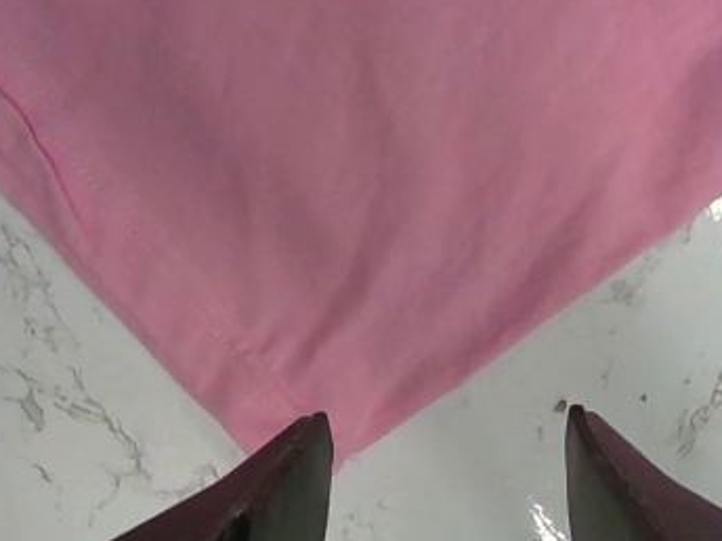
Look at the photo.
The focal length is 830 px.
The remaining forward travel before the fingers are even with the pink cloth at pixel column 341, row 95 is 10 centimeters.
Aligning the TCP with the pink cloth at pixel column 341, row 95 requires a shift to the left.
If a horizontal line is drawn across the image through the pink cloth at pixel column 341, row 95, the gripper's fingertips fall below it.
